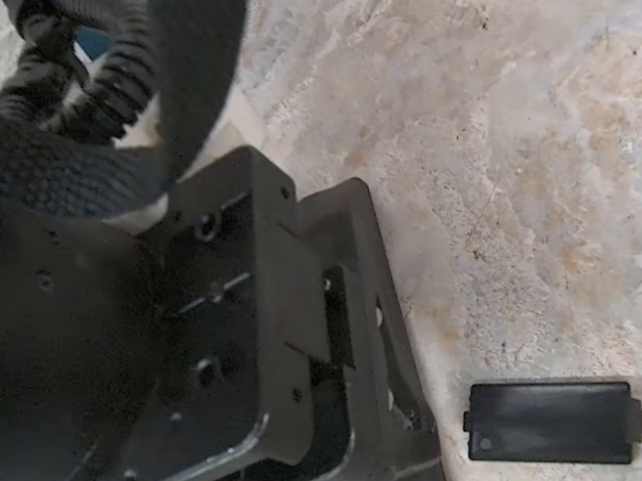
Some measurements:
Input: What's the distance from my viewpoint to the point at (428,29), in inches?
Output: 10.7in
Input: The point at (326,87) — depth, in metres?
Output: 0.292m
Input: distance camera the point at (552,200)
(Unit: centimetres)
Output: 22.2cm
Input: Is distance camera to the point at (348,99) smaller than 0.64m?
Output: Yes
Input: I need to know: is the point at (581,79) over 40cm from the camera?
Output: No
